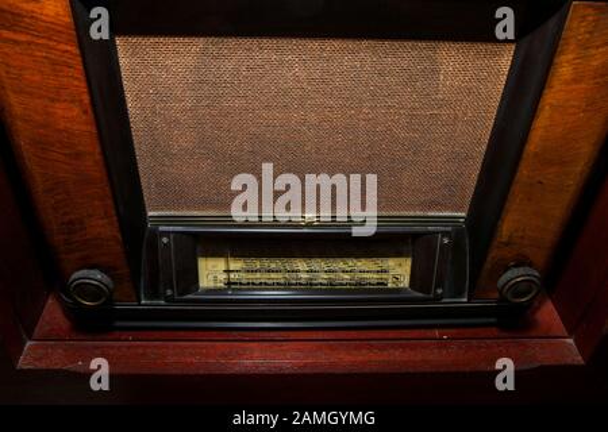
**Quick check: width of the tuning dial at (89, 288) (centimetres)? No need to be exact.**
My estimate is 4 cm.

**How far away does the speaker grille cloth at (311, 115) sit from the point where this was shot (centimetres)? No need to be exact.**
The speaker grille cloth at (311, 115) sits about 73 cm away.

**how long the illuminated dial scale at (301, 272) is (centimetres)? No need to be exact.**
That's around 19 cm.

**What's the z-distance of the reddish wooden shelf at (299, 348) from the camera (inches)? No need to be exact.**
Somewhere near 33 in.

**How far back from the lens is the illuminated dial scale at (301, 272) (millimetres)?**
Somewhere near 806 mm.

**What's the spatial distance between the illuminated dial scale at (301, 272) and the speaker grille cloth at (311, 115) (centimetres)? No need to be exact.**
About 15 cm apart.

